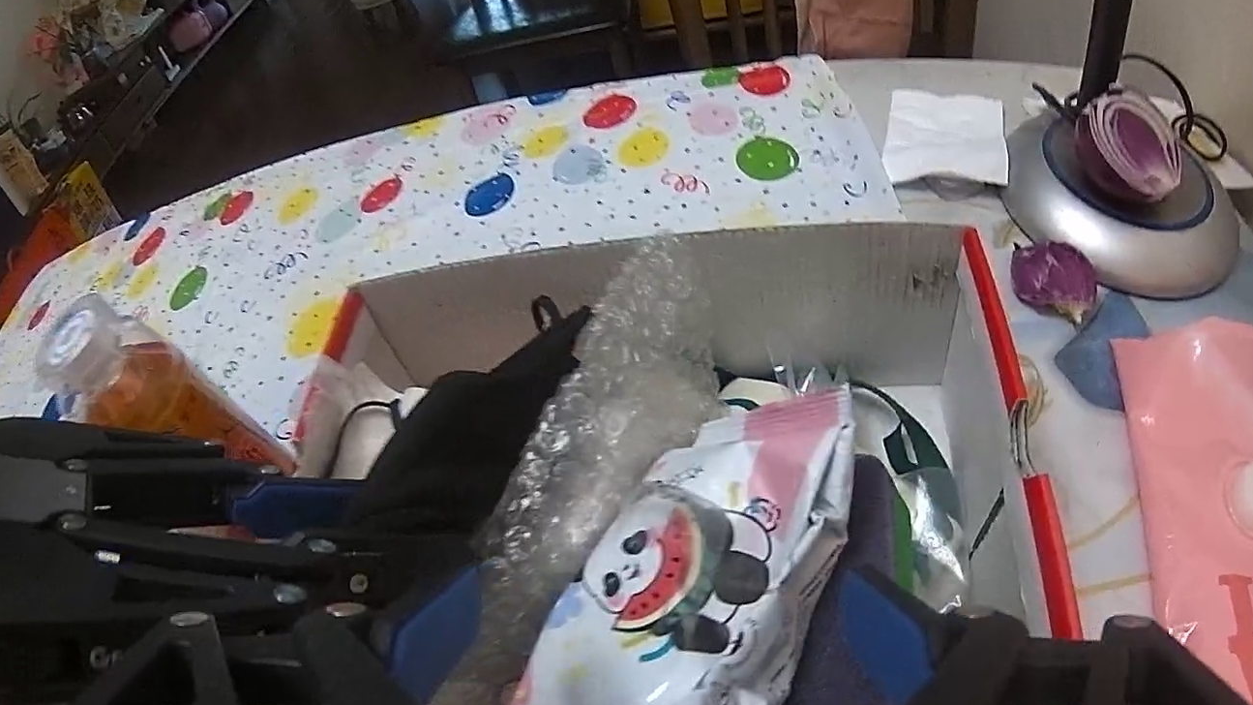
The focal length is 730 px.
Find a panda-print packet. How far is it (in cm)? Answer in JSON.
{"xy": [666, 659], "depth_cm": 17.3}
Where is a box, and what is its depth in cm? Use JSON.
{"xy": [902, 304], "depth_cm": 29.5}
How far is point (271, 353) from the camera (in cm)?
43.9
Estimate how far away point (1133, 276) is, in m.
0.342
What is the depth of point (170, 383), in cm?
24.2
